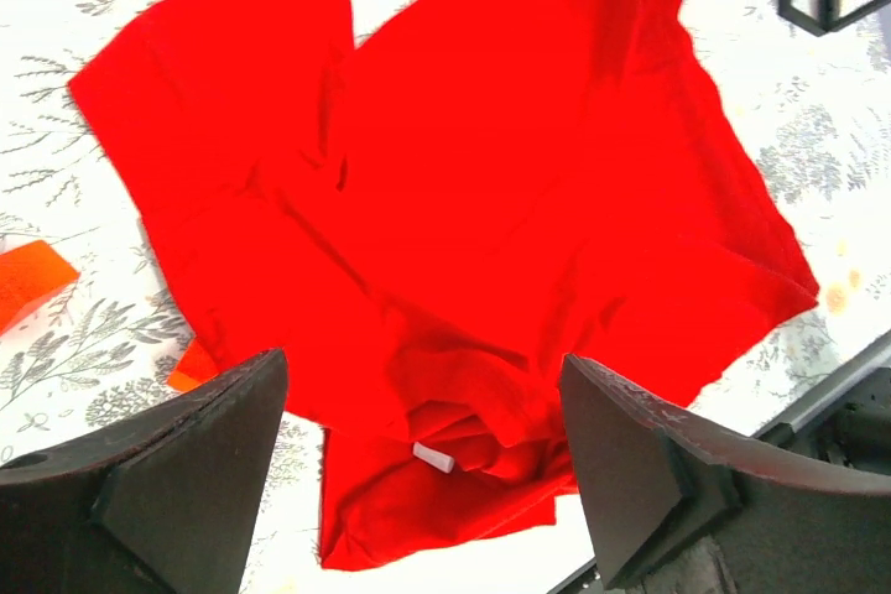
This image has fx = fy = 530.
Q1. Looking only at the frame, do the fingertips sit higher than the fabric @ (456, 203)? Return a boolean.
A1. False.

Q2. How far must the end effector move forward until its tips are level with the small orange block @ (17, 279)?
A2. Around 0.083 metres forward.

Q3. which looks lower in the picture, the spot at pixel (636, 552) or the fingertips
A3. In the picture, the spot at pixel (636, 552) appears lower than the fingertips.

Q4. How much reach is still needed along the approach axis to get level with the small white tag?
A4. 0.054 metres more.

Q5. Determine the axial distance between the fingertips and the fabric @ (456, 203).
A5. Around 0.198 metres to go.

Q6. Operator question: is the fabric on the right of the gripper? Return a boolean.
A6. true

